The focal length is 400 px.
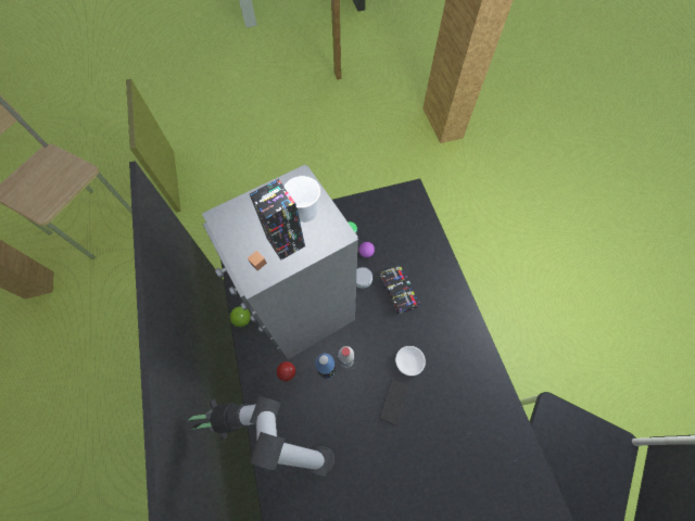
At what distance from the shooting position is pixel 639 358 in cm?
223.4

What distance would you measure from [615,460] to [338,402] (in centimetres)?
116.3

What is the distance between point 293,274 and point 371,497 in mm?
886

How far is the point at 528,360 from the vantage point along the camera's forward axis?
2233 millimetres

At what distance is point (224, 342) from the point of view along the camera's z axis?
1.939 meters

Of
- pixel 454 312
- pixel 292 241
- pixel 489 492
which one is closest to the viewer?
pixel 292 241

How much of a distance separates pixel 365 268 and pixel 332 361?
44.0 cm

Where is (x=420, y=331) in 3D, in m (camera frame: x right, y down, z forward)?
(0.294, 0.285, 1.585)

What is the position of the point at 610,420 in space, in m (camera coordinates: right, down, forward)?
(1.394, 0.848, 2.095)

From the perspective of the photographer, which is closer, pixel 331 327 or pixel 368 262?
pixel 331 327

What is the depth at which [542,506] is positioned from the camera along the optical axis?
4.344 feet

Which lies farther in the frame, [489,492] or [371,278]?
[371,278]

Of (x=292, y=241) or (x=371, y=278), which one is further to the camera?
(x=371, y=278)

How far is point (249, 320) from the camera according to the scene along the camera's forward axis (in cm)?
157.1

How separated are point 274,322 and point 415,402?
664 mm

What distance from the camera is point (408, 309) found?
1607mm

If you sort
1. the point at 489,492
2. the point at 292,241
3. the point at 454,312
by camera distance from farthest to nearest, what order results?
the point at 454,312 → the point at 489,492 → the point at 292,241

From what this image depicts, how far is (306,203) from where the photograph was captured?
1.037 m

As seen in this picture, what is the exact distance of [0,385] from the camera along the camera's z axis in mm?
2192

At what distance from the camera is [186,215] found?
2666mm

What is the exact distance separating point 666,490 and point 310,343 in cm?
134.3

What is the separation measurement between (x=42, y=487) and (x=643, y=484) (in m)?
2.692

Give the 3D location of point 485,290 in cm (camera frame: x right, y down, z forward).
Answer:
(84.6, 18.3, 241.9)
